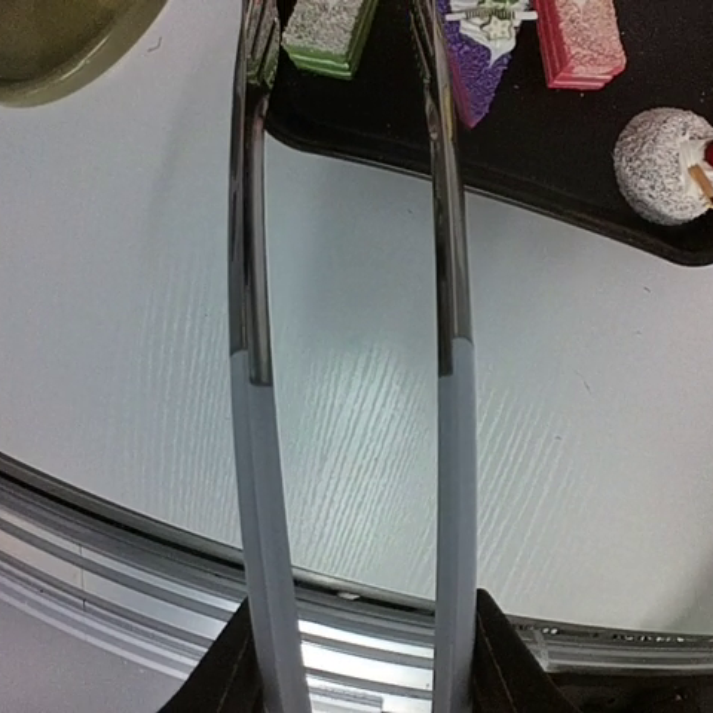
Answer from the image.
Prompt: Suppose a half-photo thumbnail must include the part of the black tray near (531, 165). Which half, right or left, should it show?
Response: right

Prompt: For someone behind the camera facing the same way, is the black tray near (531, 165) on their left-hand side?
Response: no

